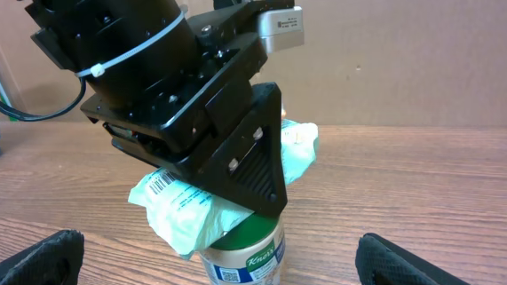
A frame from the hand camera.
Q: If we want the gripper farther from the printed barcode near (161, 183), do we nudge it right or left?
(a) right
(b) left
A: (a)
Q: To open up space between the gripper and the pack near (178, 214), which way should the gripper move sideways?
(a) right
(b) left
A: (a)
